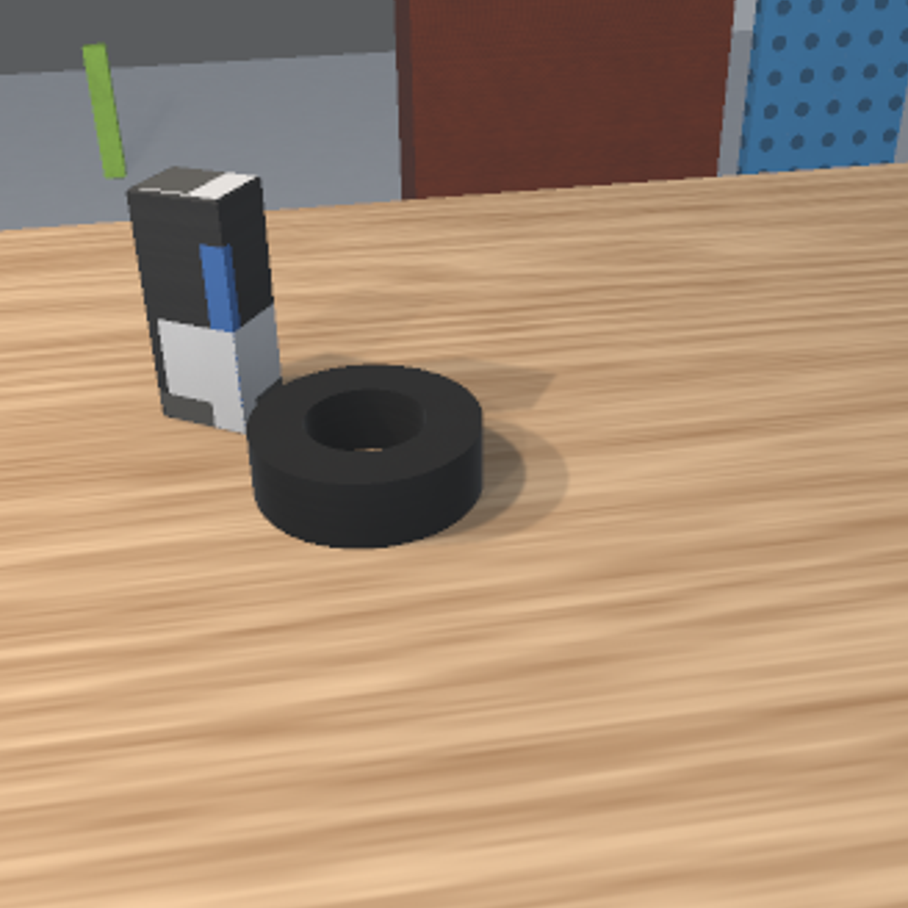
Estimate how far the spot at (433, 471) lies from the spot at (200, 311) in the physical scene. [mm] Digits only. 85
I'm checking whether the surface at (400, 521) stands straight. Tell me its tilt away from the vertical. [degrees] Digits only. 0
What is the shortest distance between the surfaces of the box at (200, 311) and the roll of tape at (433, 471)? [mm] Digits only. 13
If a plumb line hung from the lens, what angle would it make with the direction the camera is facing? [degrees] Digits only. 58
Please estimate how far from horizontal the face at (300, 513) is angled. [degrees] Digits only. 90
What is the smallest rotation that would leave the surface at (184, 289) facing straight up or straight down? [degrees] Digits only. 90
